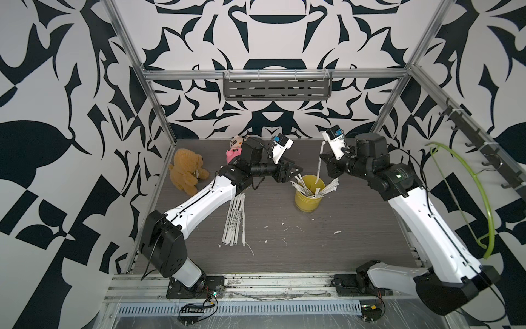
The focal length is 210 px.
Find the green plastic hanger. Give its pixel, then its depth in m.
(432, 150), 0.802 m
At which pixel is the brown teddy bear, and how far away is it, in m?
(186, 169), 0.885 m
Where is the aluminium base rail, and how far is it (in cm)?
(282, 286), 77.1 cm
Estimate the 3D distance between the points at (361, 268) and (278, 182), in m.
0.391
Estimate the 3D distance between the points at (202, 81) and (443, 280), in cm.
105.9
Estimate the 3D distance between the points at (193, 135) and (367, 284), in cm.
109.6
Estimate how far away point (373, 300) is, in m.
0.735
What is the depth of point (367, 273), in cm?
65.1
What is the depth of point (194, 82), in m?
0.993
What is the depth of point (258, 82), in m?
0.951
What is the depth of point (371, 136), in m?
0.497
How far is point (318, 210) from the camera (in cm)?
94.2
